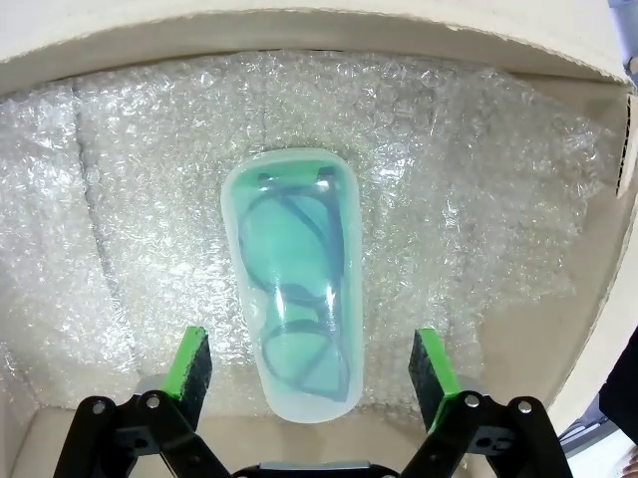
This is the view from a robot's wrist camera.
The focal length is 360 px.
the spot at [189, 192] distance from viewpoint (millimeters) = 169
the spot at [441, 248] distance to camera (millimeters) = 199
the spot at [355, 206] range from camera (millimeters) = 165
the spot at [355, 206] → the spot at [441, 248] length (millimeters) = 67
the spot at [372, 222] rearward offset from the spot at [543, 196] (millimeters) = 51
more distant: the spot at [246, 373] or the spot at [392, 221] = spot at [246, 373]
